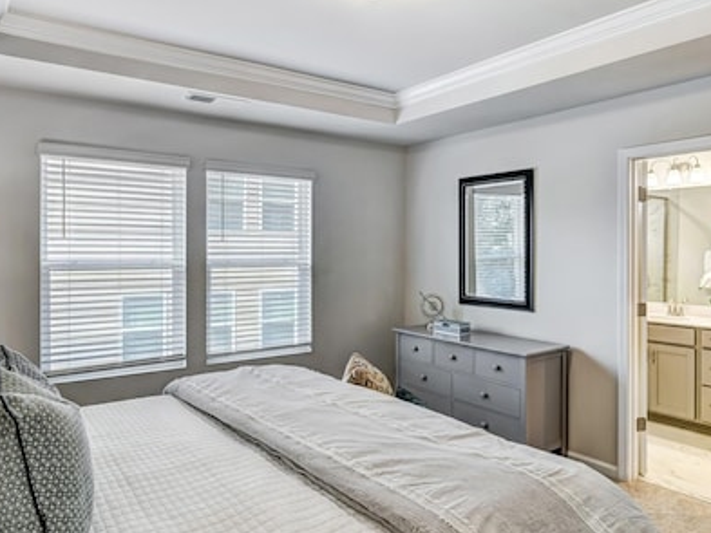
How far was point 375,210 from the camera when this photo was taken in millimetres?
5007

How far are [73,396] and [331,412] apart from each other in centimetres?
215

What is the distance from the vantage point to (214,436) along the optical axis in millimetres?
2359

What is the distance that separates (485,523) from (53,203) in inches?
125

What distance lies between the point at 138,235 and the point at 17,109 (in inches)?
38.9

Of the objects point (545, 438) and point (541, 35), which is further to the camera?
point (545, 438)

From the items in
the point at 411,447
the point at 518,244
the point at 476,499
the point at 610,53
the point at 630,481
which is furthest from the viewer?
the point at 518,244

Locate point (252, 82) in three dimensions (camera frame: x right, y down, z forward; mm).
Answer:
(-629, -1140, 3634)

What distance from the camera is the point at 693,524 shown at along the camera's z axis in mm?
2957

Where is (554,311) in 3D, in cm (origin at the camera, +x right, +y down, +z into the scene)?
(135, 30, 392)

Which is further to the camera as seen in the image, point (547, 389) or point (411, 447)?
point (547, 389)

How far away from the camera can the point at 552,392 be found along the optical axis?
377cm

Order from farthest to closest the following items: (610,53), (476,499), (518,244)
(518,244) → (610,53) → (476,499)

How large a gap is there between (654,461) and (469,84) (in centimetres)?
280

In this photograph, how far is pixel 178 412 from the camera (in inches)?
106

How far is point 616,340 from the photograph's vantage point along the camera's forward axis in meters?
3.55

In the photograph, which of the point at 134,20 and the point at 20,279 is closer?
the point at 134,20

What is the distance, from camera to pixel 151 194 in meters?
3.93

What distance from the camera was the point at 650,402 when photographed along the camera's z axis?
4.85 metres

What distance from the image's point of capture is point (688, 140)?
3.15m

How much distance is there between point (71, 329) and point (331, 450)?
7.91ft

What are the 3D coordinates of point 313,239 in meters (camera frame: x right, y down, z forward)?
(-0.32, -0.22, 4.67)

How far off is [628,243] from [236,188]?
267 cm
